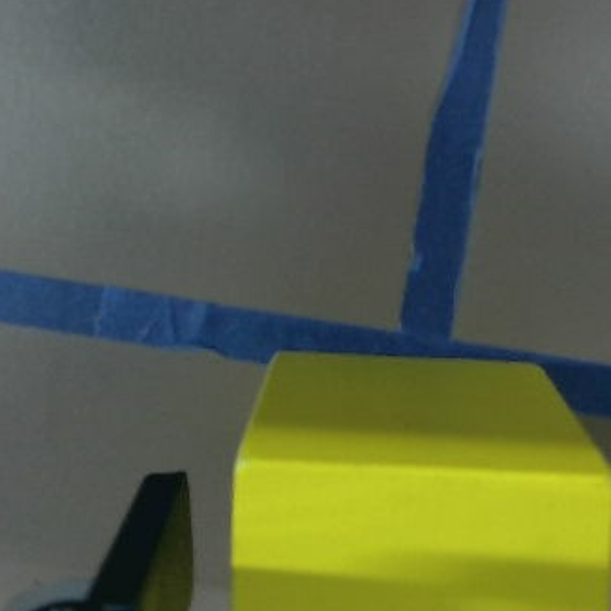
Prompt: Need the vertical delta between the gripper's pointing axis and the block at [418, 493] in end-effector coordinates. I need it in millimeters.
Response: 21 millimeters up.

